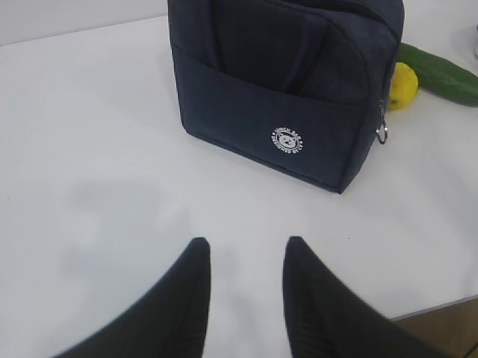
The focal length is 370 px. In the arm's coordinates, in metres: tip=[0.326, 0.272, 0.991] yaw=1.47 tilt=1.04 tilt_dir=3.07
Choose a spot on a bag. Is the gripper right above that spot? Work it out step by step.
Bag: at (284, 74)
Spot straight below the gripper: below the image
Error right in the image ~ 0.032 m
Error up in the image ~ 0.214 m
Image right, in the arm's axes = (cos(yaw), sin(yaw)) = (cos(1.47), sin(1.47)) = (0.101, 0.995)
Image up, in the arm's axes = (-sin(yaw), cos(yaw)) = (-0.995, 0.101)
Move = error right * image right + error up * image up = 0.032 * (0.101, 0.995) + 0.214 * (-0.995, 0.101) = (-0.210, 0.053) m
Goal = tip + move = (0.326, 0.272) + (-0.210, 0.053) = (0.116, 0.325) m
Distance to move = sqrt((-0.210)**2 + 0.053**2) = 0.217 m
Lined up (within 0.02 m)? 0.217 >= 0.02, so no
